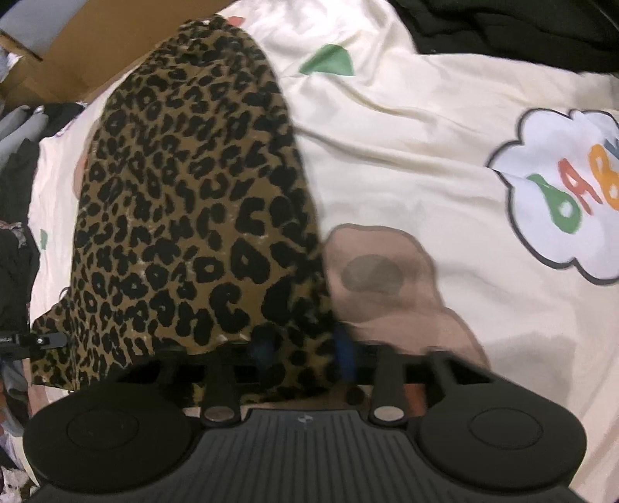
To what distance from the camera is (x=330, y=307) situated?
15.0 cm

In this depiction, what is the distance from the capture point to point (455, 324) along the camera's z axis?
0.13 meters

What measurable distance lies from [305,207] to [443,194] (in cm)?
8.3

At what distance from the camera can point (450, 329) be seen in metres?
0.13

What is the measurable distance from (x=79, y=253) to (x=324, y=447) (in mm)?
278

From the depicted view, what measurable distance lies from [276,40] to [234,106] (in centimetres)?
12.1

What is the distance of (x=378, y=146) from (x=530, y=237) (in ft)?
0.35

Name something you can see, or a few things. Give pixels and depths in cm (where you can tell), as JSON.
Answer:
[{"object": "garment", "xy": [194, 194], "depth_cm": 19.2}, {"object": "cloud prints", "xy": [568, 189]}]

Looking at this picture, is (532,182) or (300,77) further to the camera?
(300,77)

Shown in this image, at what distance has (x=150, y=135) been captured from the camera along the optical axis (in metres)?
0.23

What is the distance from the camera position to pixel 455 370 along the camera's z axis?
0.07 m

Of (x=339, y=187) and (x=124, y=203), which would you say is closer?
(x=339, y=187)

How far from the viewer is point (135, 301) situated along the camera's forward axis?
0.590ft

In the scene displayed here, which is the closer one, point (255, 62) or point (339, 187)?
point (339, 187)

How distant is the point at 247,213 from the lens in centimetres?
17.9

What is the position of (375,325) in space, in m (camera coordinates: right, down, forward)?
(0.035, 0.033, 0.147)

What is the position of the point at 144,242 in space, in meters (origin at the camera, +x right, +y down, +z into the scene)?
(-0.130, -0.016, 0.201)

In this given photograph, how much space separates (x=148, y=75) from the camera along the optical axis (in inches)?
9.32
